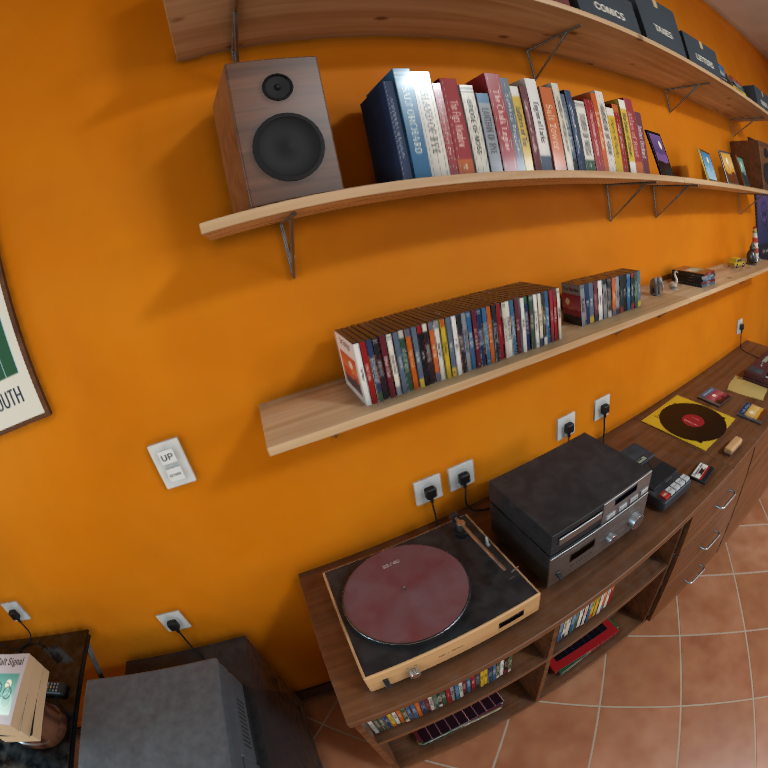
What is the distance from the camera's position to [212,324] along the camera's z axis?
0.777 meters

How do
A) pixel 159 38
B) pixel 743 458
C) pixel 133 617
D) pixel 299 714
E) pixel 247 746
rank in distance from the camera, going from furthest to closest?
pixel 299 714, pixel 743 458, pixel 133 617, pixel 247 746, pixel 159 38

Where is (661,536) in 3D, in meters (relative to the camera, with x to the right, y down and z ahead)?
(0.762, 0.419, 0.857)

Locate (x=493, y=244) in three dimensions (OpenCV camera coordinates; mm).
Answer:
(279, -356, 950)

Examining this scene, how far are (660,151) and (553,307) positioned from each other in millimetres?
759

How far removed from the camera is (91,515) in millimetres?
782

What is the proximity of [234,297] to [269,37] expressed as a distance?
578mm

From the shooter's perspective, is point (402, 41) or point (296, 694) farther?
point (296, 694)

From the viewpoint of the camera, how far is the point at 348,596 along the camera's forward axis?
2.717 ft

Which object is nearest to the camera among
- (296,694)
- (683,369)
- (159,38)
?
(159,38)

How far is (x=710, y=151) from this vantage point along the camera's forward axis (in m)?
1.195

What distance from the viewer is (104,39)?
18.59 inches

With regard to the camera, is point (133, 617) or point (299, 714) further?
point (299, 714)

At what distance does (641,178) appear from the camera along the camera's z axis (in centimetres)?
79.6

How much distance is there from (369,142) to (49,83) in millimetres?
746

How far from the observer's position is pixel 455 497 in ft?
3.818

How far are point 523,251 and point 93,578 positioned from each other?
4.945ft

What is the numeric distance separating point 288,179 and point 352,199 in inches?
4.48

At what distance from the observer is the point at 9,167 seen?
48.9 cm

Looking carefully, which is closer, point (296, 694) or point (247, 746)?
point (247, 746)

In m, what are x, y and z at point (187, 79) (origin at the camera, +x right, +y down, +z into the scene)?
(-0.406, -0.630, 0.586)

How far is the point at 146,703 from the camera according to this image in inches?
25.09

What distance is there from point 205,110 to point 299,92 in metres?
0.265
